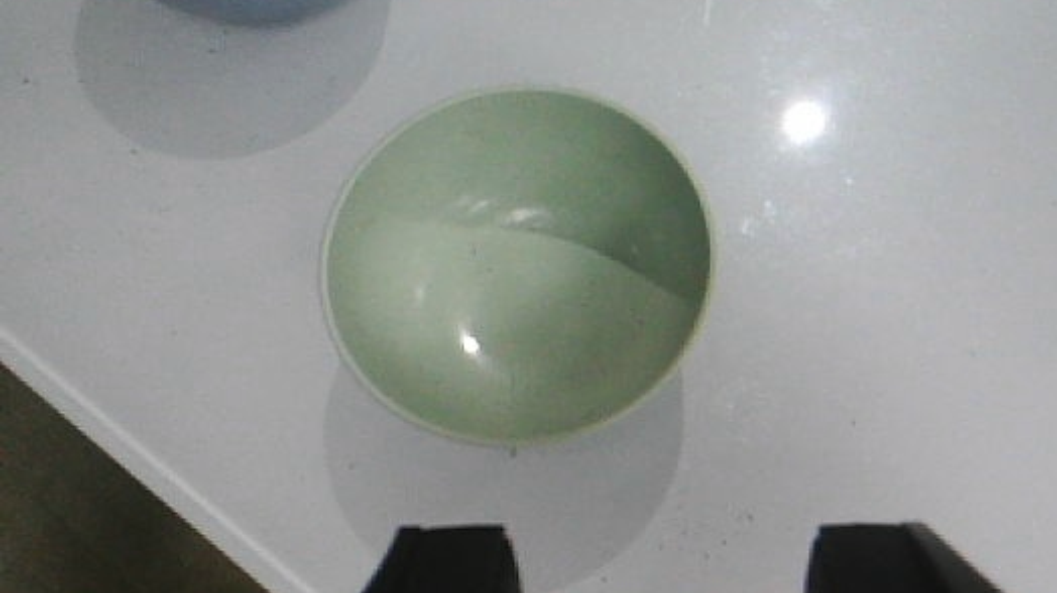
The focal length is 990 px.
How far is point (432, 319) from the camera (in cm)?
37.8
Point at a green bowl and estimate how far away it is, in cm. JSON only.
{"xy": [517, 257], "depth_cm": 39.5}
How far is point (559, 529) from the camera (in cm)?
36.7
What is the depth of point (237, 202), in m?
0.41
